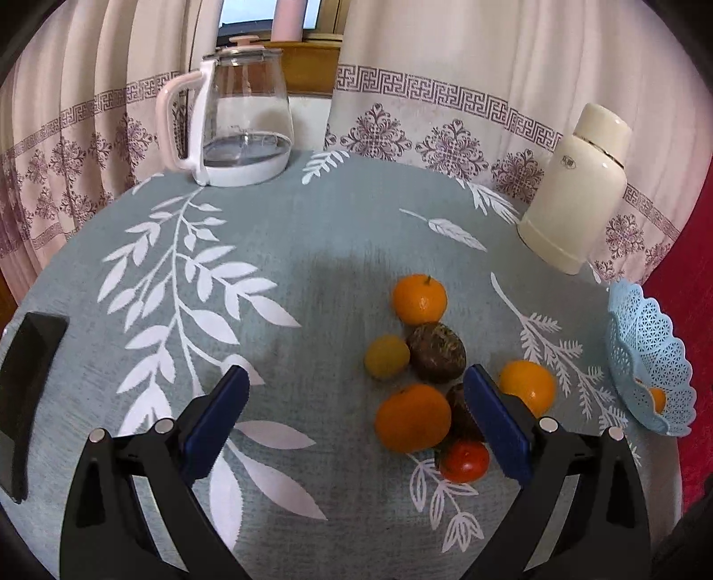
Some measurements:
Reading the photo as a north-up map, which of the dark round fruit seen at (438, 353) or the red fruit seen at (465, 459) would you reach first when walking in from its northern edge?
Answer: the dark round fruit
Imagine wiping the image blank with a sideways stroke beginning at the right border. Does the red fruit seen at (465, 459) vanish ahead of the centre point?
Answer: yes
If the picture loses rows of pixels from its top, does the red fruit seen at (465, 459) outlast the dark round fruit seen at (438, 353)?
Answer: yes
